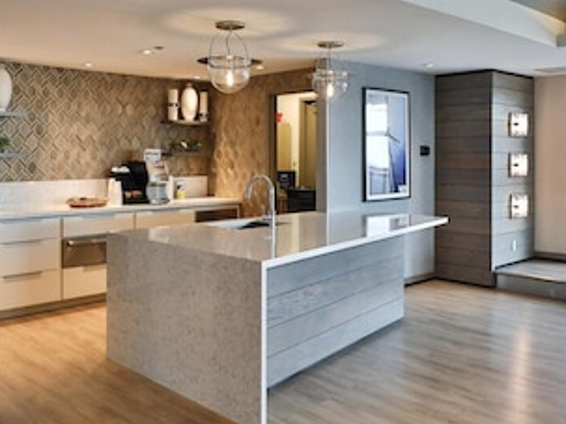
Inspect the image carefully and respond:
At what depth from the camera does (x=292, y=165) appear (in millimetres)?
6869

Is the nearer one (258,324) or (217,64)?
(258,324)

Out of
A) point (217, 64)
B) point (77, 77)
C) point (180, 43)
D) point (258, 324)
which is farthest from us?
point (77, 77)

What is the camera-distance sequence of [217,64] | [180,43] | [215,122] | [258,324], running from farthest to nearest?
[215,122] → [180,43] → [217,64] → [258,324]

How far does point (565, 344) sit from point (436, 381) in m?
1.44

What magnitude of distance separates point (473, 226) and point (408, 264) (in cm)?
83

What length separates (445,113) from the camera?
23.1 feet

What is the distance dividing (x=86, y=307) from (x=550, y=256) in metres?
5.25

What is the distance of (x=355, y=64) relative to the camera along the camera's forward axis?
6.01 m

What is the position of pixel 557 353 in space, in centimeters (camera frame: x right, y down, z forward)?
(195, 101, 461)

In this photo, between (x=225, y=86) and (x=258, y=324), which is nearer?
(x=258, y=324)

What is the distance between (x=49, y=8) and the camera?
136 inches

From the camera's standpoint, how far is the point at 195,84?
7.08 metres

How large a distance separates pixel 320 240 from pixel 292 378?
932 millimetres

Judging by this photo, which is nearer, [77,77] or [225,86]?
[225,86]

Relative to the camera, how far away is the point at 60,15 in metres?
3.65

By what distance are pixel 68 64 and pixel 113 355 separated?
303cm

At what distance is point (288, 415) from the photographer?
3.42 metres

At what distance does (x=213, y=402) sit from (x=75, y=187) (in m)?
3.50

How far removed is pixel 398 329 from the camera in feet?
16.8

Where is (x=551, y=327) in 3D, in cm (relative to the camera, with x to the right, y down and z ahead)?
(220, 95, 530)

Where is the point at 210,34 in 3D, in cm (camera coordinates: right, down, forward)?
(-53, -129, 435)

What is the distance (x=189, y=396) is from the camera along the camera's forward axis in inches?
141
